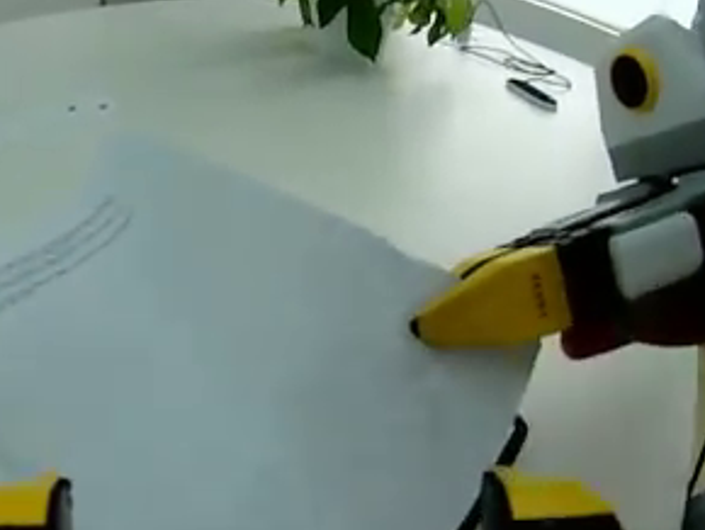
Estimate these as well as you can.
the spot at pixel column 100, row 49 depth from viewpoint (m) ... 0.656
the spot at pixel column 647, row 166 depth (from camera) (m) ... 0.194
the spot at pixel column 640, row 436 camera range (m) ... 0.266
